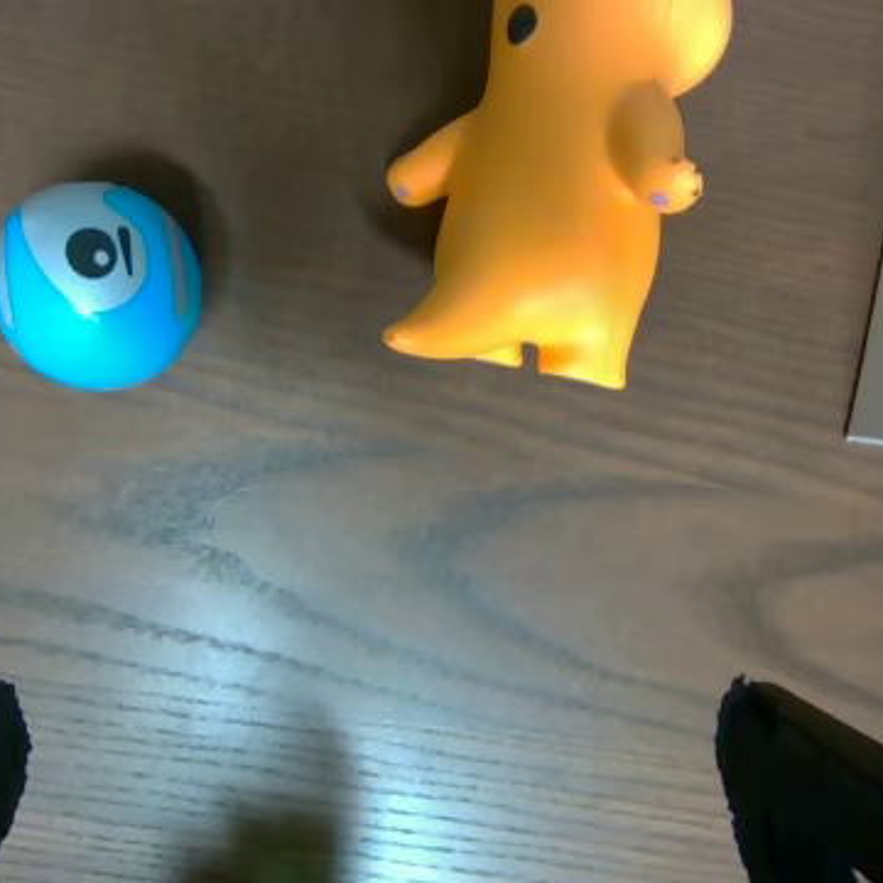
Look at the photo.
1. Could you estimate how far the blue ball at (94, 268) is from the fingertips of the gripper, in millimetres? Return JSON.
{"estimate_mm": 151}
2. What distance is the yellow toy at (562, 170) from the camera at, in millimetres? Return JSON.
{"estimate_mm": 205}
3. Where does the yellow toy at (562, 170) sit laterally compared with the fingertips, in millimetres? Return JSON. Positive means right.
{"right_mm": 52}
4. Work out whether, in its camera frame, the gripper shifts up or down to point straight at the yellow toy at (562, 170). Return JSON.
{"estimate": "up"}
